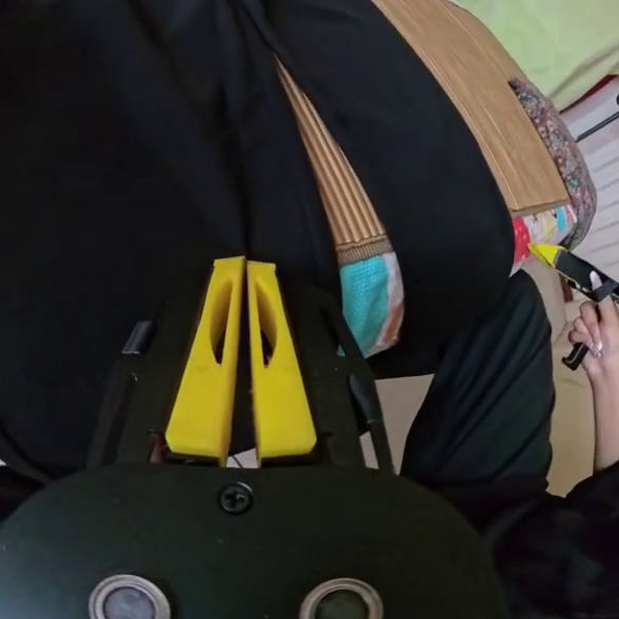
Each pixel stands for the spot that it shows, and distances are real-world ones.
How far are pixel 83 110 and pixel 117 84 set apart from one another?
0.04m

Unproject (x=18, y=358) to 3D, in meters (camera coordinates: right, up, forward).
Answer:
(-0.173, -0.038, 0.121)

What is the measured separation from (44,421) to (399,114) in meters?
0.47

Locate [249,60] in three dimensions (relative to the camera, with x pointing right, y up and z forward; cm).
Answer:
(-4.8, 24.3, 22.0)

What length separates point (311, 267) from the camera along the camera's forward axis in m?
0.22

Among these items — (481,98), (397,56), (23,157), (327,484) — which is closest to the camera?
(327,484)

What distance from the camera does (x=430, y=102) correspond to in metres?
0.36

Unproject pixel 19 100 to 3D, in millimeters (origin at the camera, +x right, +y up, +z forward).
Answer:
(-229, 166, 118)

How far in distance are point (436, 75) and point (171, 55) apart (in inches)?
19.04

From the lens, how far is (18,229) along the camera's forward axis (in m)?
0.12

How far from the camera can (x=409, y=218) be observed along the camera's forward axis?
0.935 feet

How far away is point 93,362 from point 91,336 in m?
0.02

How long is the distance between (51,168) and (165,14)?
0.23 metres

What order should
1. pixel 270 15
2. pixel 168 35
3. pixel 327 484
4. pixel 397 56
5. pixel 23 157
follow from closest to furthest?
1. pixel 327 484
2. pixel 23 157
3. pixel 168 35
4. pixel 270 15
5. pixel 397 56

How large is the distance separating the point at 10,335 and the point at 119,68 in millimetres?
234

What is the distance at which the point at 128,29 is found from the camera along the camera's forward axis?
0.529 ft

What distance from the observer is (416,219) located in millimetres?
290

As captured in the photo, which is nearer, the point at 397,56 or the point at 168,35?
the point at 168,35

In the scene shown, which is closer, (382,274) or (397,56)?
(382,274)

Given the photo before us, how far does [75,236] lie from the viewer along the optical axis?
0.14 m

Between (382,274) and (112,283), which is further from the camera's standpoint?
(382,274)

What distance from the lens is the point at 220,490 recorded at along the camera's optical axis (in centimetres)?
5.0

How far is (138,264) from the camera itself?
0.537 ft
